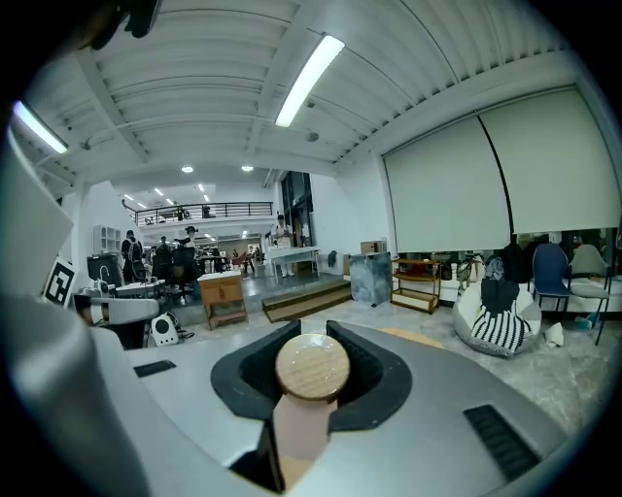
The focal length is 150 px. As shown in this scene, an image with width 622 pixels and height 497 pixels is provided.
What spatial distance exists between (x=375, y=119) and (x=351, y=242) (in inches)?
94.96

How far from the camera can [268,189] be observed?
6.430 meters

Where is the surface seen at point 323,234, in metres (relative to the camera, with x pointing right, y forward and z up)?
(0.253, 4.195, 0.444)

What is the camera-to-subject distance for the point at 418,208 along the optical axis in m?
2.020

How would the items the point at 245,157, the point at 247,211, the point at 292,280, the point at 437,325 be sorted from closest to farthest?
the point at 437,325 → the point at 245,157 → the point at 292,280 → the point at 247,211

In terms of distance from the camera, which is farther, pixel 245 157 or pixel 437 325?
pixel 245 157

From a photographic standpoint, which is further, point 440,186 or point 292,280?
point 292,280

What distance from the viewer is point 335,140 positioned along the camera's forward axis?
2.365 m

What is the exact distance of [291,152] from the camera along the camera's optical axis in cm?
264.7

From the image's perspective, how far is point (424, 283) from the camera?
6.192 feet

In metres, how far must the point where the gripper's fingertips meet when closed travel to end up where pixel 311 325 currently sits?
1.980

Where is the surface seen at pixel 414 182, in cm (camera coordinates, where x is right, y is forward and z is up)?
(163.5, 200.0, 109.5)

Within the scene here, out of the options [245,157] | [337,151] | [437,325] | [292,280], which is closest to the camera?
[437,325]

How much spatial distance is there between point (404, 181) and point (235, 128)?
2.856 meters

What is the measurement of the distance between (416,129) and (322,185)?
2.722 metres

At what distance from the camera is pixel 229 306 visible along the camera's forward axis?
2152mm

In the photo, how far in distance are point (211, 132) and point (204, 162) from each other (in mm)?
628

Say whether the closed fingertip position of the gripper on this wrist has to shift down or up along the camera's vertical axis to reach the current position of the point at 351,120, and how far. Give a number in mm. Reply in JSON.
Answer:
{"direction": "up", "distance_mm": 2127}

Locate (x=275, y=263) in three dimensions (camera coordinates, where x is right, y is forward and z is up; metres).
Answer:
(-0.955, 3.517, -0.340)

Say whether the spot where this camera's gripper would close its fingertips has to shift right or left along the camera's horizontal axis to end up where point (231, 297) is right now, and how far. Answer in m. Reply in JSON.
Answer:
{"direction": "left", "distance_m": 1.189}

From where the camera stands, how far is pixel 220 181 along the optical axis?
5.682m

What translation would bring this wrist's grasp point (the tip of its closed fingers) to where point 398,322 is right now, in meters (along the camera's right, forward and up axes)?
(1.053, 1.452, -0.853)

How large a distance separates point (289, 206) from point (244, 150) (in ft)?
13.970

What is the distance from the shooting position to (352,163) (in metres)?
2.842

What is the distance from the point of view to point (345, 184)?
10.350 ft

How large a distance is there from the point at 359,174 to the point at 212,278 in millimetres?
3210
